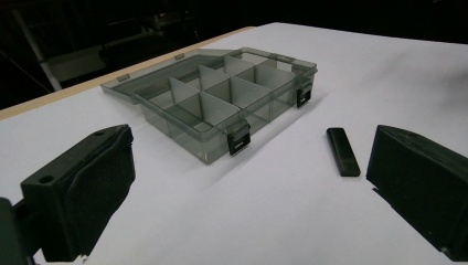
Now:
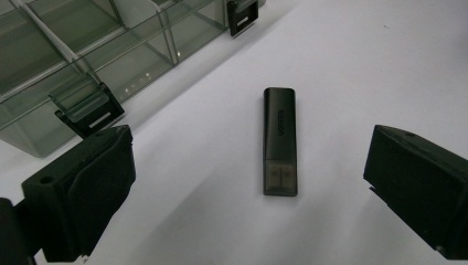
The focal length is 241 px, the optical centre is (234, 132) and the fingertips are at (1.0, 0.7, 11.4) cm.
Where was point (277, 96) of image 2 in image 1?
[335, 131]
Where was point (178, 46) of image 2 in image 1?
[272, 112]
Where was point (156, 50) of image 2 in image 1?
[257, 115]
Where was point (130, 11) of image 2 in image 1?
[244, 95]
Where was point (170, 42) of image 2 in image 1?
[271, 108]
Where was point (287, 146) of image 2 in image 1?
[347, 151]
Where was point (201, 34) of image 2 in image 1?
[279, 108]
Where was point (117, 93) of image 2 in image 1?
[250, 130]
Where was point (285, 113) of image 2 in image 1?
[342, 138]
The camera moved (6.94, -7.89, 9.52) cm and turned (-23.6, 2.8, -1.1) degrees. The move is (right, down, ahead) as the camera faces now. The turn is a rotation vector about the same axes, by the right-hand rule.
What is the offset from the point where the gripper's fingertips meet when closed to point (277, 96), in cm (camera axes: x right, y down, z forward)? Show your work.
Same point in image 1: (335, 131)
Lens distortion: small
Corrected for the turn = (335, 131) rotated by (23.6, -2.8, 1.1) degrees = (331, 29)
Shift in y = 29 - 96 = -67 px
Pixels from centre = 29 - 132 = -103 px
Depth = (focal length * move down - pixels from centre * move ahead) / shift = (241 * (-7.89) - (-103) * 9.52) / (-67) = (-1901.49 - (-980.56)) / (-67) = -920.93 / (-67) = 13.7 cm
Right of the camera = (x - centre x) * depth / focal length = (277 - 234) * 13.7 / 241 = 2.4 cm
Down from the camera = (y - centre y) * depth / focal length = (96 - 132) * 13.7 / 241 = -2.0 cm
From the fingertips = (right, down, depth) - fingertips = (2.4, -2.0, 13.7) - (1.0, 0.7, 11.4) = (1.4, -2.7, 2.3) cm
If I closed now, would that point be between the fingertips? no
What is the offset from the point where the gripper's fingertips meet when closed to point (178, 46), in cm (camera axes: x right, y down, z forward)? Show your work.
Same point in image 1: (272, 112)
Lens distortion: small
Corrected for the turn = (272, 112) rotated by (23.6, -2.8, 1.1) degrees = (265, 3)
Shift in x = 265 - 178 = 87 px
Pixels from centre = 265 - 234 = 31 px
Depth = (focal length * move right - pixels from centre * move ahead) / shift = (241 * 6.94 - 31 * 9.52) / 87 = (1672.54 - 295.12) / 87 = 1377.42 / 87 = 15.8 cm
Right of the camera = (x - centre x) * depth / focal length = (178 - 234) * 15.8 / 241 = -3.7 cm
Down from the camera = (y - centre y) * depth / focal length = (46 - 132) * 15.8 / 241 = -5.6 cm
From the fingertips = (right, down, depth) - fingertips = (-3.7, -5.6, 15.8) - (1.0, 0.7, 11.4) = (-4.7, -6.3, 4.4) cm
If I closed now, would that point be between the fingertips? no
